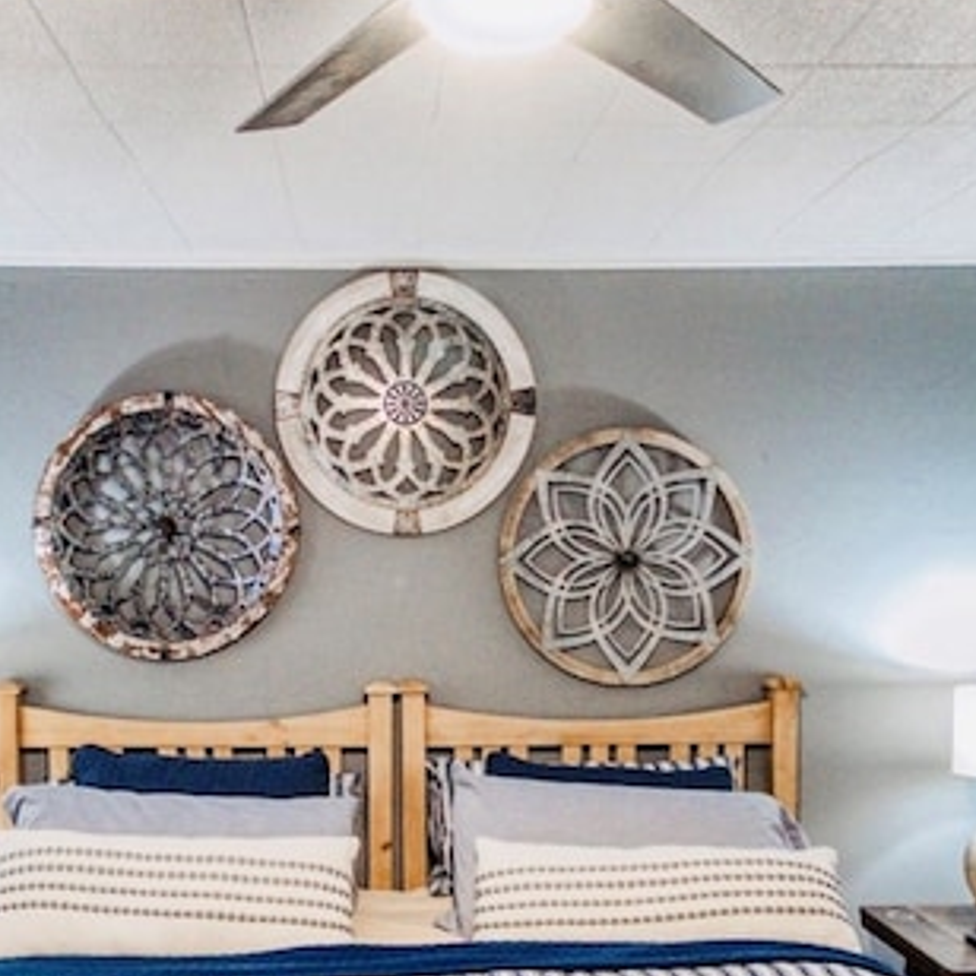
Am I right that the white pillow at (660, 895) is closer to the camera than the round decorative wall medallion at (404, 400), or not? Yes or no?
yes
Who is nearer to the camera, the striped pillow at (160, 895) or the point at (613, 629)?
It looks like the striped pillow at (160, 895) is nearer.
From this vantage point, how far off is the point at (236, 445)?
Roughly 426.7 centimetres from the viewpoint.
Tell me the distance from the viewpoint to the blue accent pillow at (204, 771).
Maybe 405.3 centimetres.
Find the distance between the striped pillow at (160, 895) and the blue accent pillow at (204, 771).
I get 58.7 centimetres.
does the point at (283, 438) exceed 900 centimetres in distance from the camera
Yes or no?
no
